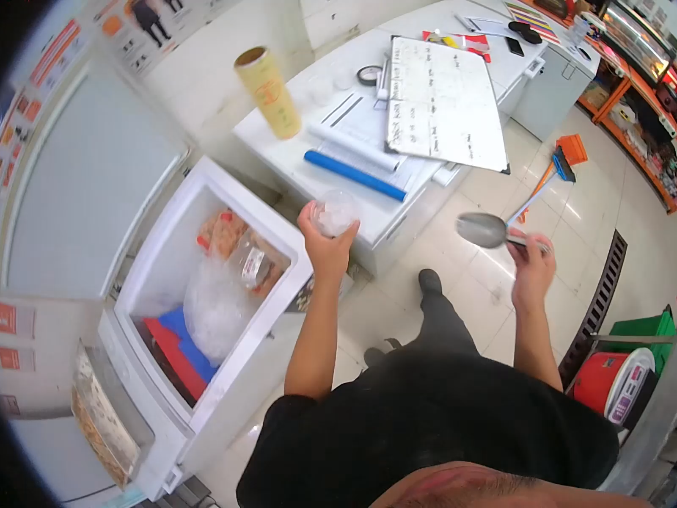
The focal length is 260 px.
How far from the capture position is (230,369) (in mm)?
704

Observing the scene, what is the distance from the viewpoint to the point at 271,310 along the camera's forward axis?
2.381 ft

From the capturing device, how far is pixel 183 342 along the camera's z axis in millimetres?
1058

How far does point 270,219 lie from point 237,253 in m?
0.305

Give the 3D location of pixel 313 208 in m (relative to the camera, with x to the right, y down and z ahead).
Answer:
(-0.048, -0.085, 0.477)

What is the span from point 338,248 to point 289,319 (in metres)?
0.385

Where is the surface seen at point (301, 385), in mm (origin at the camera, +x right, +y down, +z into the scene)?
(-69, 225, 404)

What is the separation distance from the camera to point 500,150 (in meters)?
0.633

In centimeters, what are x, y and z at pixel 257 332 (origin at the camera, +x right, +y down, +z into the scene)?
(-24.2, 23.0, 71.9)

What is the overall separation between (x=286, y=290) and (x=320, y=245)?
0.328 meters

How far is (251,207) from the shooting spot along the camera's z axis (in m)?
0.826

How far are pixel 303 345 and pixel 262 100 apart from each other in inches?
23.38

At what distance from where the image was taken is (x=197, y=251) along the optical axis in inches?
41.98

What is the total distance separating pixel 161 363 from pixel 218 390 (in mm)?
342

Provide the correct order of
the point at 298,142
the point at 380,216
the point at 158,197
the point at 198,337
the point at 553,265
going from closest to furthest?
the point at 553,265
the point at 380,216
the point at 298,142
the point at 158,197
the point at 198,337

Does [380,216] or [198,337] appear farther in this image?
[198,337]

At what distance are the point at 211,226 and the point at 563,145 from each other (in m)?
2.398

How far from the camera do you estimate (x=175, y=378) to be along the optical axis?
79.2 centimetres

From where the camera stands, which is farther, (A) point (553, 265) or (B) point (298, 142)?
(B) point (298, 142)

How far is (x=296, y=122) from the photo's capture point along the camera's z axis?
72.9 cm

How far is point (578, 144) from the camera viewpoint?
3.956 feet

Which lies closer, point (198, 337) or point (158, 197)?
point (158, 197)

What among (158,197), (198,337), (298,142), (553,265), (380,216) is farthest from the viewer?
(198,337)
